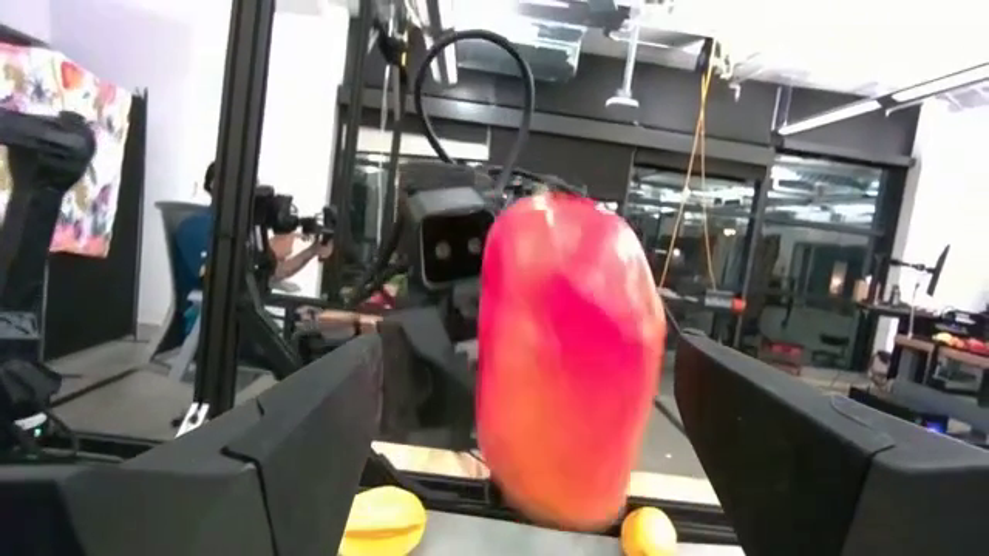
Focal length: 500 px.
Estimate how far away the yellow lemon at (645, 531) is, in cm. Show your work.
True span ≈ 5.9 cm
Edges: (621, 531), (676, 531)
Apparent span = 676 − 621 = 55 px
Distance = focal length × true span / apparent span = 500 × 5.9 / 55 = 53.6 cm
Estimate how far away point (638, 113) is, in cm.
435.1
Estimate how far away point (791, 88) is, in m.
4.464
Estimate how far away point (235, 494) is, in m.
0.054
